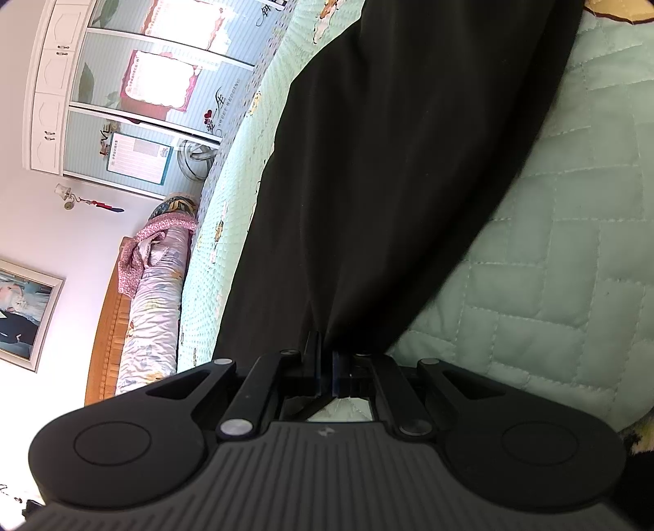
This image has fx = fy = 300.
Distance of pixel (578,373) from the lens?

About 6.1 cm from the camera.

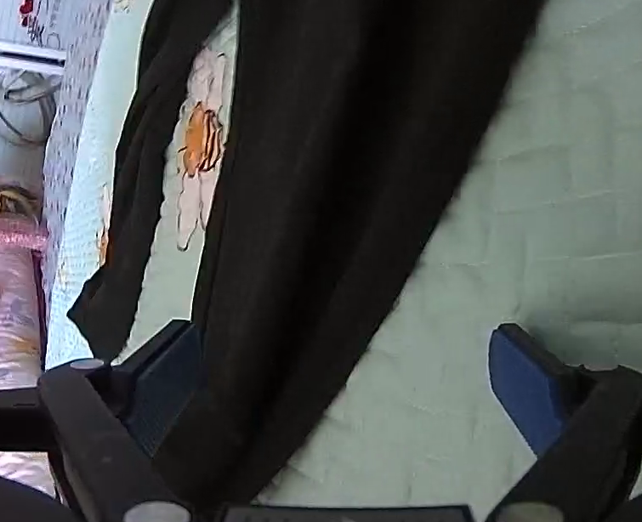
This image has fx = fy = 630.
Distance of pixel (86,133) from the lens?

About 100.3 cm from the camera.

